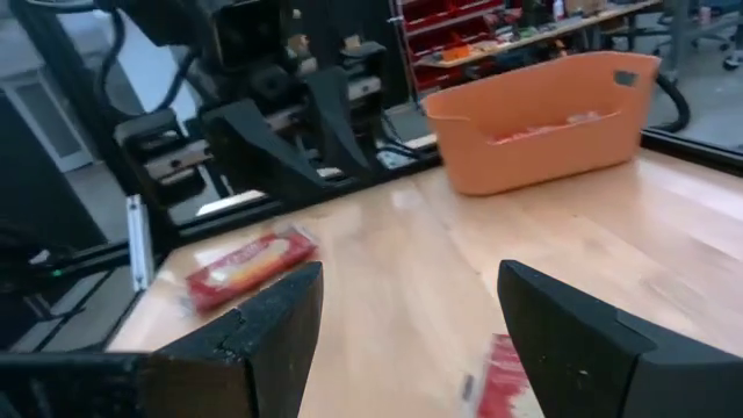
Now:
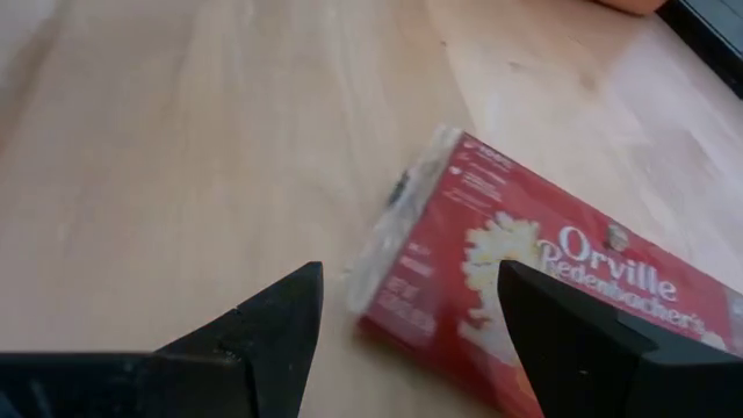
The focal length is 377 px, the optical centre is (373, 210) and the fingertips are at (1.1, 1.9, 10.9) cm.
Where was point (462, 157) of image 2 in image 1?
[498, 352]
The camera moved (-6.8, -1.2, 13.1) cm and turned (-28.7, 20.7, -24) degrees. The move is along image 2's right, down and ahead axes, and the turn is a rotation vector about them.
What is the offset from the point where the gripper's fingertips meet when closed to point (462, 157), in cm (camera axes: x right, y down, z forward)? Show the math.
Same point in image 1: (498, 352)
Lens distortion: small
Corrected for the turn = (498, 352) rotated by (28.7, -20.7, 24) degrees = (332, 166)
Disparity in x = 332 - 462 = -130 px
Pixels from centre = 332 - 373 = -41 px
Depth = (focal length · move right - pixels from centre · move ahead) / disparity = (377 · (-6.8) - (-41) · 13.1) / (-130) = (-2563.6 - (-537.1)) / (-130) = -2026.5 / (-130) = 15.6 cm
Right of the camera = (x - centre x) · depth / focal length = (462 - 373) · 15.6 / 377 = 3.7 cm
Down from the camera = (y - centre y) · depth / focal length = (157 - 210) · 15.6 / 377 = -2.2 cm
Offset = (right, down, depth) - fingertips = (3.7, -2.2, 15.6) - (1.1, 1.9, 10.9) = (2.6, -4.1, 4.7) cm
Would closing now pinch that exact spot? no
